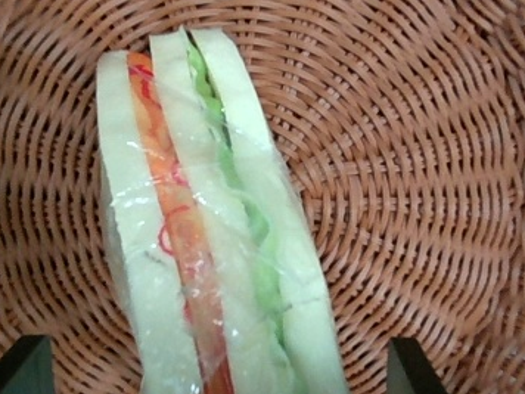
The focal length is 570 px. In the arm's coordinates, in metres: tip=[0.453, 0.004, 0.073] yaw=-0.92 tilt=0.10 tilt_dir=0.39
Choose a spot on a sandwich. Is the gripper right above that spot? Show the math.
Sandwich: at (218, 245)
Going straight down, the gripper lands at: (224, 347)
Error right in the picture ~ 0.000 m
Error up in the picture ~ 0.034 m
Picture right, in the arm's axes = (cos(yaw), sin(yaw)) = (cos(-0.92), sin(-0.92)) = (0.606, -0.796)
Picture up, in the arm's axes = (-sin(yaw), cos(yaw)) = (0.796, 0.606)
Move = error right * picture right + error up * picture up = 0.000 * (0.606, -0.796) + 0.034 * (0.796, 0.606) = (0.027, 0.021) m
Goal = tip + move = (0.453, 0.004) + (0.027, 0.021) = (0.480, 0.025) m
Distance to move = sqrt(0.027**2 + 0.021**2) = 0.034 m
Lined up (within 0.02 m)? 0.034 >= 0.02, so no
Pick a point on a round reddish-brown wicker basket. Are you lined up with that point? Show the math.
Round reddish-brown wicker basket: at (499, 98)
Going straight down, the gripper lands at: (224, 347)
Error right in the picture ~ 0.104 m
Error up in the picture ~ 0.073 m
Picture right, in the arm's axes = (cos(yaw), sin(yaw)) = (cos(-0.92), sin(-0.92)) = (0.606, -0.796)
Picture up, in the arm's axes = (-sin(yaw), cos(yaw)) = (0.796, 0.606)
Move = error right * picture right + error up * picture up = 0.104 * (0.606, -0.796) + 0.073 * (0.796, 0.606) = (0.121, -0.039) m
Goal = tip + move = (0.453, 0.004) + (0.121, -0.039) = (0.574, -0.035) m
Distance to move = sqrt(0.121**2 + (-0.039)**2) = 0.127 m
Lined up (within 0.02 m)? 0.127 >= 0.02, so no
